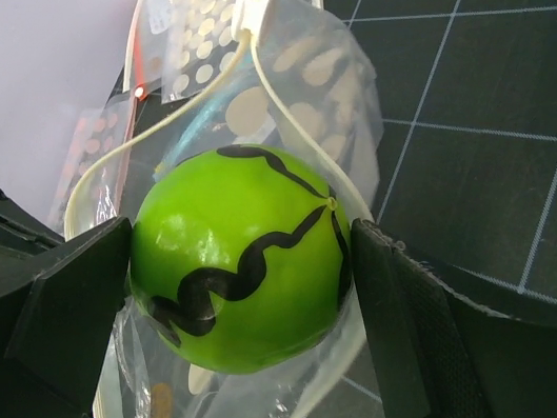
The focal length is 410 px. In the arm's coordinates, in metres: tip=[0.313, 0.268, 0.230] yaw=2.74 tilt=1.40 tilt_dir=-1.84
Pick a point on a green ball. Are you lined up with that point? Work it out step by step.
Green ball: at (240, 280)
Going straight down, the gripper lands at: (238, 230)
Error right in the picture ~ 0.014 m
Error up in the picture ~ -0.023 m
Picture right, in the arm's axes = (cos(yaw), sin(yaw)) = (cos(2.74), sin(2.74)) = (-0.920, 0.391)
Picture up, in the arm's axes = (-sin(yaw), cos(yaw)) = (-0.391, -0.920)
Move = error right * picture right + error up * picture up = 0.014 * (-0.920, 0.391) + (-0.023) * (-0.391, -0.920) = (-0.004, 0.027) m
Target = tip + move = (0.313, 0.268) + (-0.004, 0.027) = (0.309, 0.295) m
Distance to move = sqrt((-0.004)**2 + 0.027**2) = 0.027 m
Lined up (within 0.02 m)? 0.027 >= 0.02, so no
